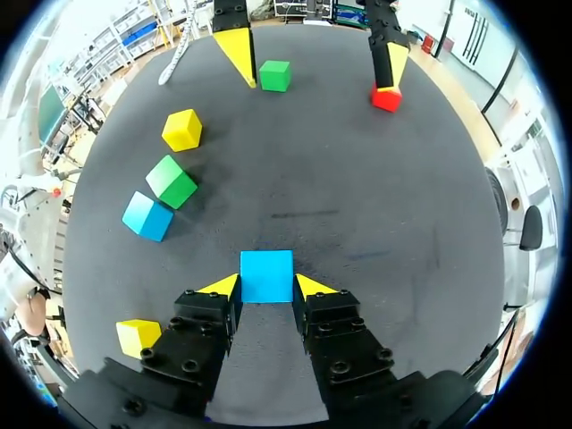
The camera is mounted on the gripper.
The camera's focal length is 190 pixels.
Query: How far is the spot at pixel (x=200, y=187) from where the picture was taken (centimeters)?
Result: Estimated at 16.1cm.
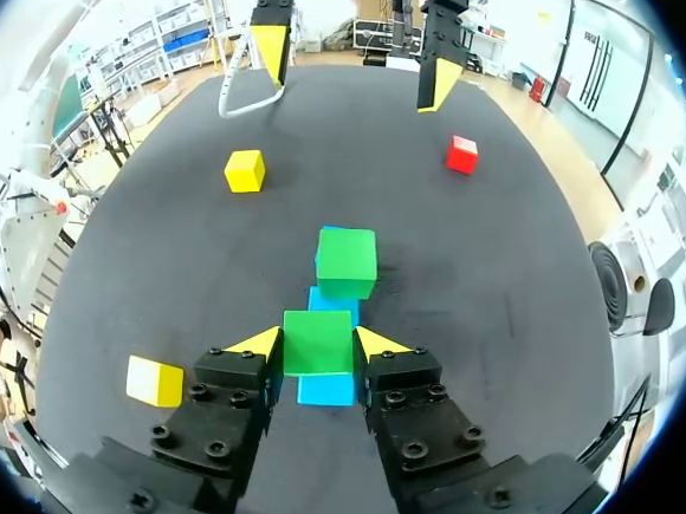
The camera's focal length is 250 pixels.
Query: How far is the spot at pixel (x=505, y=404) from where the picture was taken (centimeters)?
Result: Estimated at 13.4cm.
